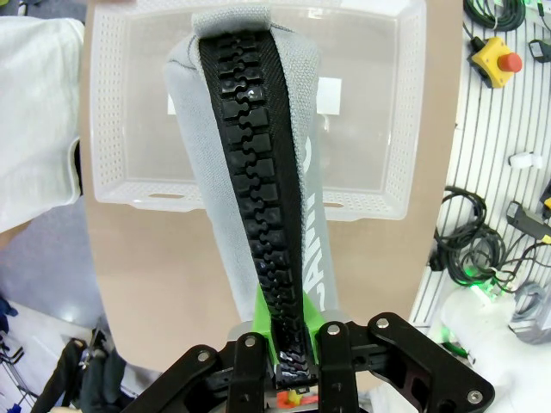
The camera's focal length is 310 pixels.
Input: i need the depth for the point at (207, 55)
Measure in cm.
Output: ~8.9 cm
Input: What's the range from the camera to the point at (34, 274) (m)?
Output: ~1.685 m
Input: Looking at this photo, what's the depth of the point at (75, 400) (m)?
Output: ~1.458 m
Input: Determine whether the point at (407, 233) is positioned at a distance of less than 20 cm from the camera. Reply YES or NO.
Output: NO
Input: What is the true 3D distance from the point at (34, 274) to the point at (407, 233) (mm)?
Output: ~2300 mm
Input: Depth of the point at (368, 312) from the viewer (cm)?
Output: ~51.9 cm
